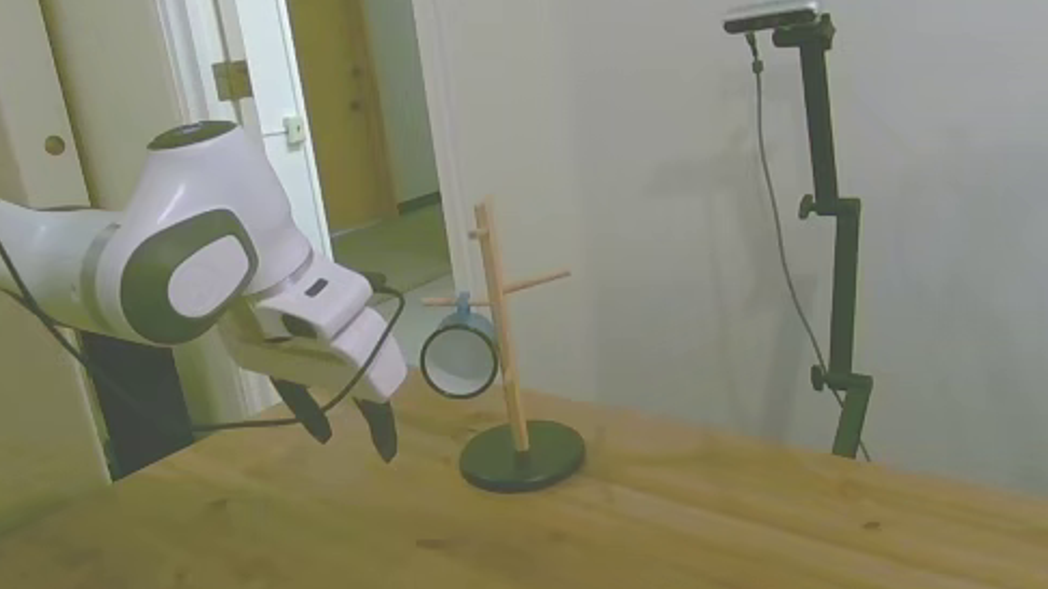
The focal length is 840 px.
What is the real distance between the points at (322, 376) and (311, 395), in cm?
9.4
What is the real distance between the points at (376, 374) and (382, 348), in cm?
2.2
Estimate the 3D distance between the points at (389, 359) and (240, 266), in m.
0.150
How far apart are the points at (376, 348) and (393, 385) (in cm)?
3.8
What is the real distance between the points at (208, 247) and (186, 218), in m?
0.026
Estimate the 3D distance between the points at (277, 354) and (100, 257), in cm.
20.6
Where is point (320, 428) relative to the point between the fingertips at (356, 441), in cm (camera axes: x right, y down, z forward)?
-3.9, -1.0, 1.2
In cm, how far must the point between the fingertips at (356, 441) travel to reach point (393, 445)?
4.9
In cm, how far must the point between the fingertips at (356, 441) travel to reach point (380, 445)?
5.5
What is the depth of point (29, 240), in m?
0.626
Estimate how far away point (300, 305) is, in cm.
67.9
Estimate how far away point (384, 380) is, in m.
0.704
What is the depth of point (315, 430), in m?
0.835
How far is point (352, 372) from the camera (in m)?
0.711
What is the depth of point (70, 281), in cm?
61.0
